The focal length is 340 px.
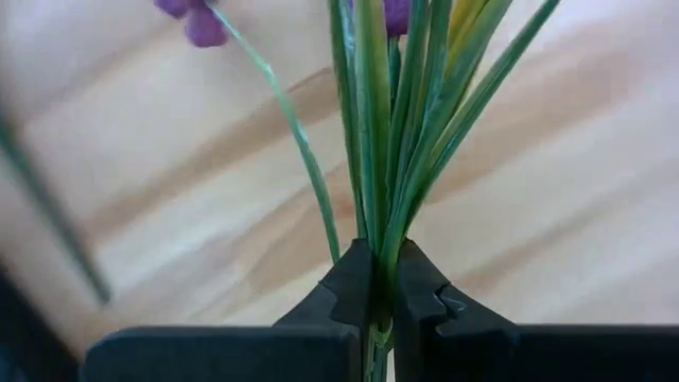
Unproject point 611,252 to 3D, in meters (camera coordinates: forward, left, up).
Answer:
(0.189, -0.150, -0.032)

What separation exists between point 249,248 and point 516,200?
14.7cm

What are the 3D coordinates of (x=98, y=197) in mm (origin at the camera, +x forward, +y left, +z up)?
(183, 131, -2)

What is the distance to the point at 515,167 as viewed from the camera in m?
0.180

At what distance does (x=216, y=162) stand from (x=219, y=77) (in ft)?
0.141

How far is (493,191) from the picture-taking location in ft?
0.600

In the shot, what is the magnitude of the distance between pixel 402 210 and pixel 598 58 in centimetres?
15.3

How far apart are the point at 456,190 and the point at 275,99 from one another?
10.6cm

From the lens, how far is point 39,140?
0.177 meters

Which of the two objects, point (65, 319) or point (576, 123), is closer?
point (576, 123)

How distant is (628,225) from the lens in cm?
18.7

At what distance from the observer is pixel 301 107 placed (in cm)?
17.5

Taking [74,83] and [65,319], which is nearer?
[74,83]

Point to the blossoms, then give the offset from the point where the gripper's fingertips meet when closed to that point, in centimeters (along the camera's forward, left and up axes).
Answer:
(197,24), offset (5.2, 7.8, 9.9)

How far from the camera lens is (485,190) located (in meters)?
0.183

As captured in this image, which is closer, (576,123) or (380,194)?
(380,194)

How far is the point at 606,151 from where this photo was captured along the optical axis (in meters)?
0.179

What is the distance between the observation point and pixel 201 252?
7.45 inches
